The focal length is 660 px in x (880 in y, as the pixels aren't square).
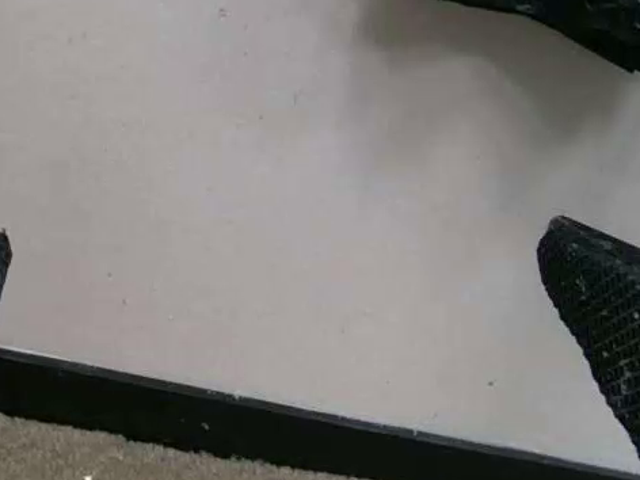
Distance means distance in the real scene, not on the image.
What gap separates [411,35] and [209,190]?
7.84 inches

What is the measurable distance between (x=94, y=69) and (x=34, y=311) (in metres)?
0.18

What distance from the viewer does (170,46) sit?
52.0 centimetres

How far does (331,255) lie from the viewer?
0.63m

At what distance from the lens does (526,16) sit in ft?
1.80

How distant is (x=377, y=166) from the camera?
60.9cm

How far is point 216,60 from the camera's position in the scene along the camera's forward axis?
535mm

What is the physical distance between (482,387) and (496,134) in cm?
22.0

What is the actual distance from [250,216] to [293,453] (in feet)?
0.70

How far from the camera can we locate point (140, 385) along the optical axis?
62.8 centimetres

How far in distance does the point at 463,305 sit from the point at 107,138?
0.37 meters

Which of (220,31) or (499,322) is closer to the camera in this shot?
(220,31)

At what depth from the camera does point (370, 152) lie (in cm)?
60.2

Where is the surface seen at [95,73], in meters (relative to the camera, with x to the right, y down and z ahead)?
(-0.182, -0.101, 0.513)

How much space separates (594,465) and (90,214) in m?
0.61

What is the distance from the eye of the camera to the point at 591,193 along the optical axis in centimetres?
67.7

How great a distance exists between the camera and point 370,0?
0.55 metres

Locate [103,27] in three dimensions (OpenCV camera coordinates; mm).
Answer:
(-171, -126, 501)

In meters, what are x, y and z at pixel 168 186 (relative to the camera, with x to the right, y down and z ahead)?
(-0.132, -0.035, 0.566)
